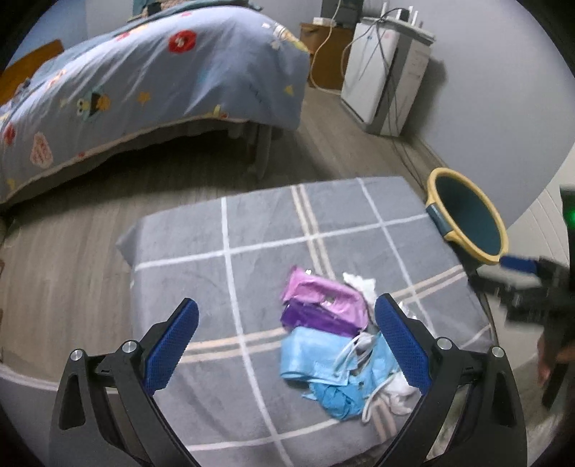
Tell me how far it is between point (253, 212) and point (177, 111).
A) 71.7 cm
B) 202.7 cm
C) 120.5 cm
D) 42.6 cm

D) 42.6 cm

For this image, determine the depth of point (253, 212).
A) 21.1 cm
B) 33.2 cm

B) 33.2 cm

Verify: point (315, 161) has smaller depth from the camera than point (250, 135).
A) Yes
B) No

B) No

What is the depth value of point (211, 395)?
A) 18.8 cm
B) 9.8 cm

A) 18.8 cm

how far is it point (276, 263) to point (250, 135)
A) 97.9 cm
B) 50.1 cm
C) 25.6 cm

B) 50.1 cm

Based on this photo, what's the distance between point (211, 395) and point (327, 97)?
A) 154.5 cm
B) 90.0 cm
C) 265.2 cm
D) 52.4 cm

A) 154.5 cm

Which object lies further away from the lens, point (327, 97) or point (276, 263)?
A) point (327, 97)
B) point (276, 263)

A) point (327, 97)

